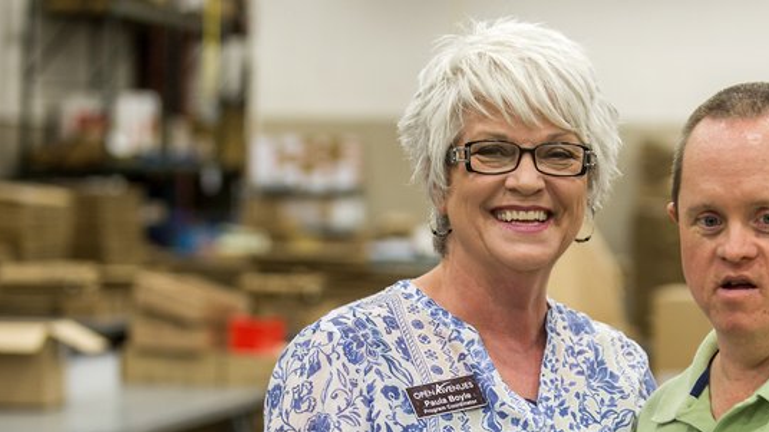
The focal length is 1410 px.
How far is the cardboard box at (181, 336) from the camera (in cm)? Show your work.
Edge pixels: (130, 330), (221, 345)
Real span ≈ 38.2 cm
Apparent span = √((221 − 130)² + (345 − 330)²) = 92 px
Depth = focal length × real span / apparent span = 1410 × 38.2 / 92 = 585.5 cm
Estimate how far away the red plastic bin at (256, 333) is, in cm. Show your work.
Edge pixels: (226, 333), (287, 333)
Real span ≈ 26.1 cm
Apparent span = 287 − 226 = 61 px
Depth = focal length × real span / apparent span = 1410 × 26.1 / 61 = 603.3 cm
